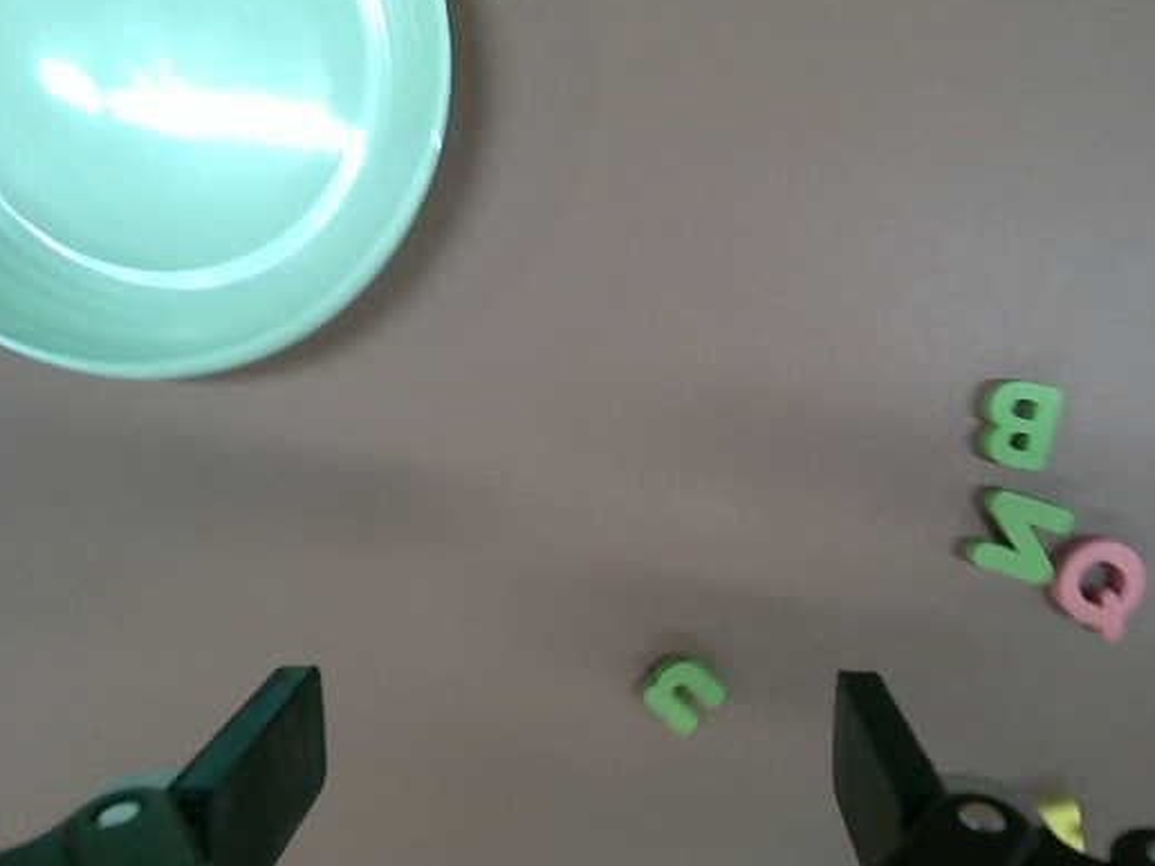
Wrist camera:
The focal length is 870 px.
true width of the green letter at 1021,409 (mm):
26
